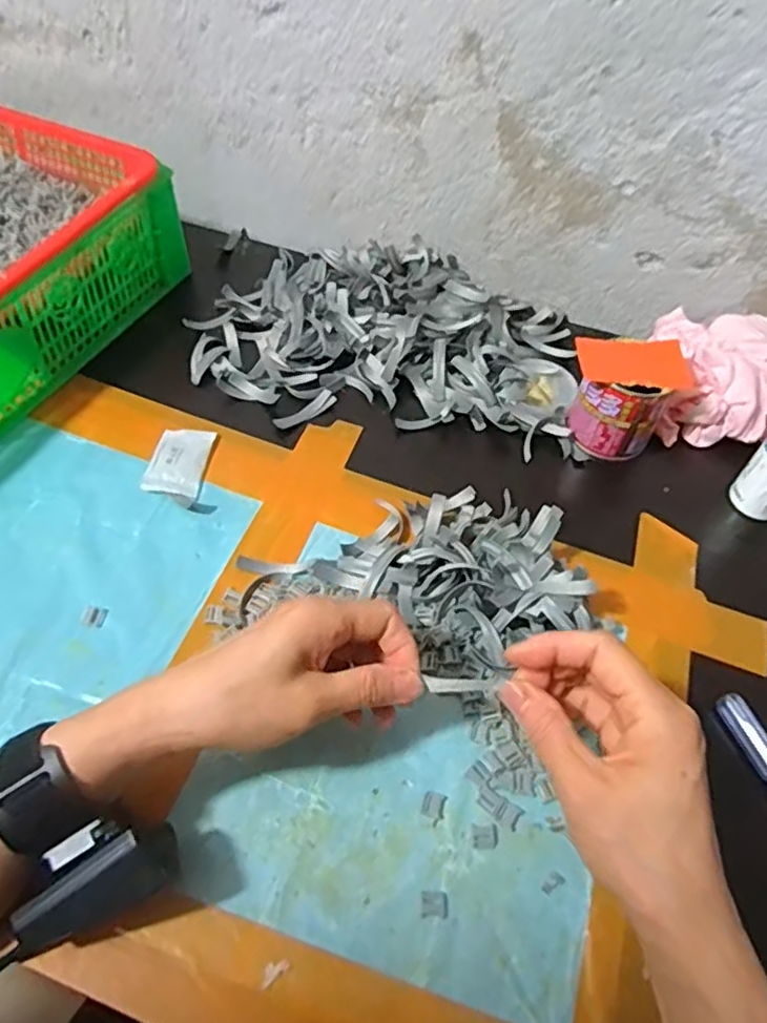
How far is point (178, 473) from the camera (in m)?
0.49
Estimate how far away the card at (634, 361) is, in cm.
49.9
